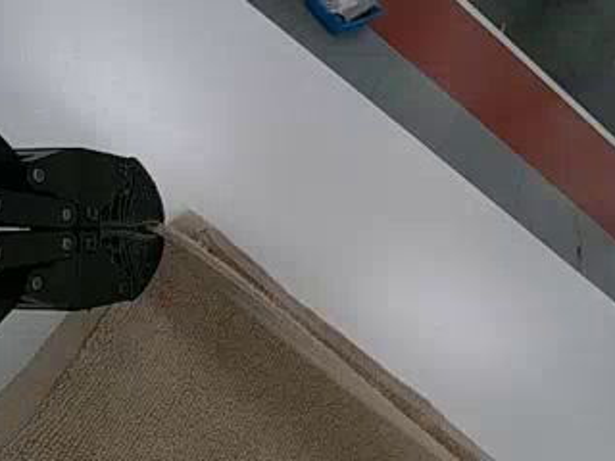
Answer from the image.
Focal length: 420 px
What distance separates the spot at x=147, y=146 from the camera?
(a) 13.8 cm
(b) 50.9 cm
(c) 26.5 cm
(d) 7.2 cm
(c) 26.5 cm
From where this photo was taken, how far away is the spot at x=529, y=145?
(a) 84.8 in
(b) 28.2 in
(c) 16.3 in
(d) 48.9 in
(a) 84.8 in
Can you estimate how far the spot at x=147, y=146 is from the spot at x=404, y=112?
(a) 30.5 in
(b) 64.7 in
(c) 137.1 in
(b) 64.7 in
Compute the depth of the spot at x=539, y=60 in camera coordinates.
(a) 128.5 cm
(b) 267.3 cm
(b) 267.3 cm
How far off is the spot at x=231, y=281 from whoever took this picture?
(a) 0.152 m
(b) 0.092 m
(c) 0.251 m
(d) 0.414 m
(c) 0.251 m
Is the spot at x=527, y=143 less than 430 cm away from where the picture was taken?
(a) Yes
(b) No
(a) Yes
